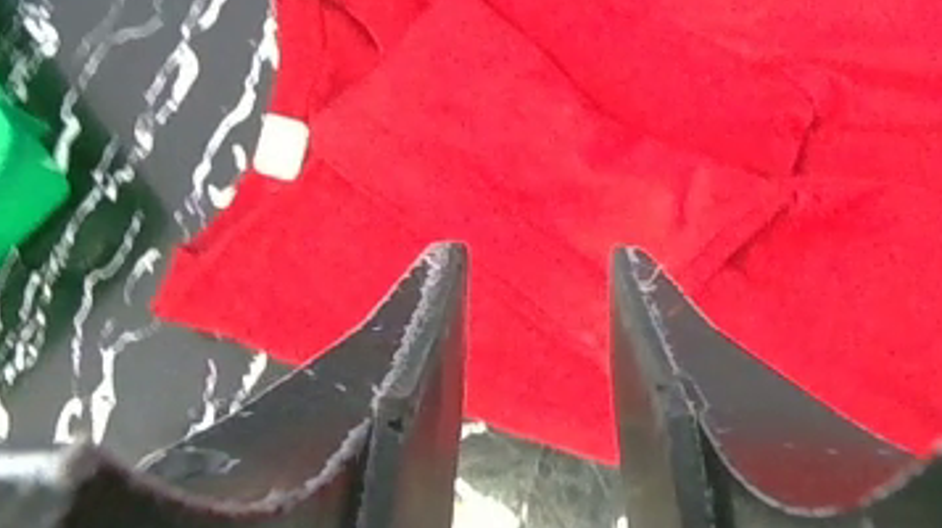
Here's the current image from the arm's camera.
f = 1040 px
Input: How far ahead of the fingertips is the white label near (x=278, y=146), measured along the gripper's pointing direction? Answer in inches.
Output: Roughly 9.3 inches ahead of the tips.
Input: teleop check: sideways distance from claw to the white label near (x=278, y=146)? Answer in inches.
Output: Maybe 5.0 inches left.
